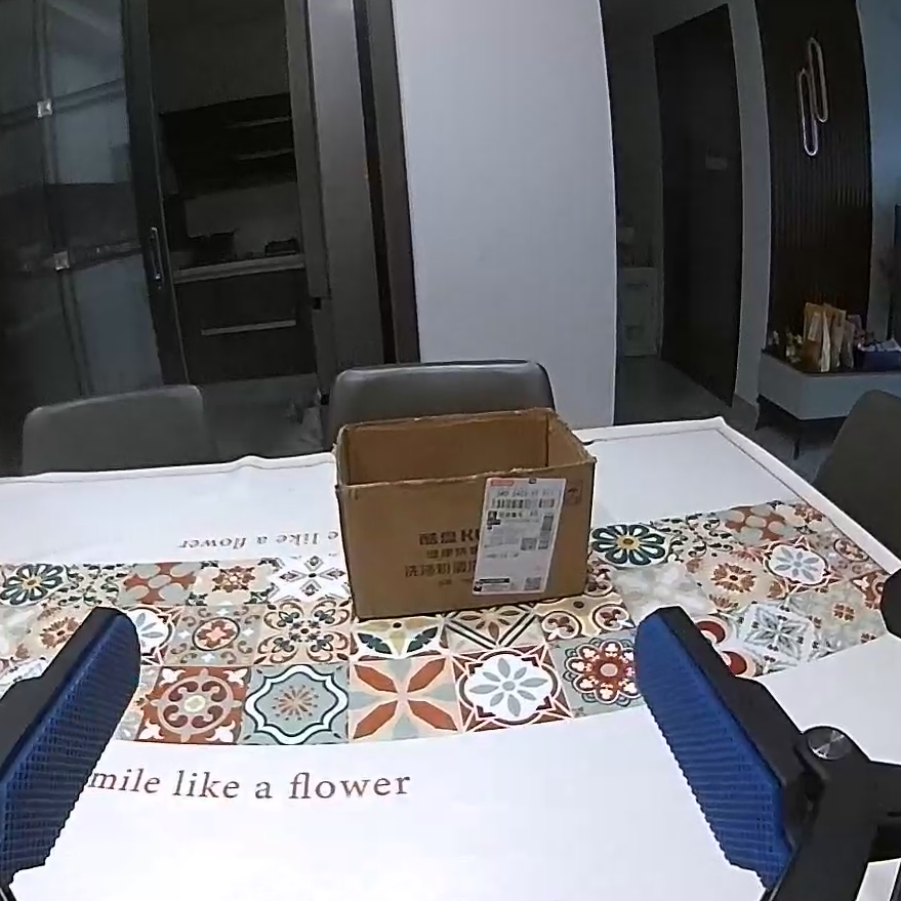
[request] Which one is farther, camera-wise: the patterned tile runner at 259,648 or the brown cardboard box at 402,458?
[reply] the brown cardboard box
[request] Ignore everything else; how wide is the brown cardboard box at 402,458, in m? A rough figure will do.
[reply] 0.23 m
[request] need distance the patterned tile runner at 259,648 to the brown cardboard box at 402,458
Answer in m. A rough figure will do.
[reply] 0.25 m
